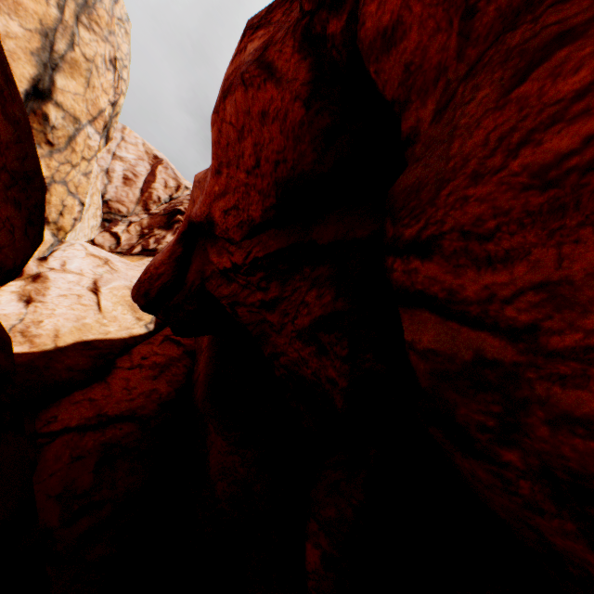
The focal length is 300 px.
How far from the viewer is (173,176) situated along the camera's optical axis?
1325 inches

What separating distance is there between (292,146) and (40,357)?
15.7 m

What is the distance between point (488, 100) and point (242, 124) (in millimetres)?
3860

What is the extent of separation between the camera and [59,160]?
616 inches

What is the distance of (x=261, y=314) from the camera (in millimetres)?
6641

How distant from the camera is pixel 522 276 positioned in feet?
5.70

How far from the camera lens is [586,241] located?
152cm

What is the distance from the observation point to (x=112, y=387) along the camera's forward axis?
14.5 metres

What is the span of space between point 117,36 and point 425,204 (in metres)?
26.9

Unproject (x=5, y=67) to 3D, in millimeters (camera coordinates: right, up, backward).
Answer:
(-2394, 1884, -2436)

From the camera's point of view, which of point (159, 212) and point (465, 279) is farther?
point (159, 212)

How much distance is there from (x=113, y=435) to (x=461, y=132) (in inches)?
620

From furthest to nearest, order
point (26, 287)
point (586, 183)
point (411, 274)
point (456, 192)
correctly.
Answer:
point (26, 287) → point (411, 274) → point (456, 192) → point (586, 183)

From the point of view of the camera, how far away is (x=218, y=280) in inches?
316

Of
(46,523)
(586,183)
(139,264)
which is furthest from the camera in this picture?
(139,264)

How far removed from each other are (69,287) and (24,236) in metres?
15.8

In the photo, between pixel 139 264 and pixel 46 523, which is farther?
pixel 139 264

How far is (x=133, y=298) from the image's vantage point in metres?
9.98

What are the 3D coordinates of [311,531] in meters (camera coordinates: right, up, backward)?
(0.41, -6.71, -8.51)

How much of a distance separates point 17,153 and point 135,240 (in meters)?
22.4

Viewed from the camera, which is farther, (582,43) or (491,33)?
(491,33)

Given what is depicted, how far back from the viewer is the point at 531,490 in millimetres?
1623

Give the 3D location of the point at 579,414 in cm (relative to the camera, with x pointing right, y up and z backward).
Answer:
(138, -57, -145)
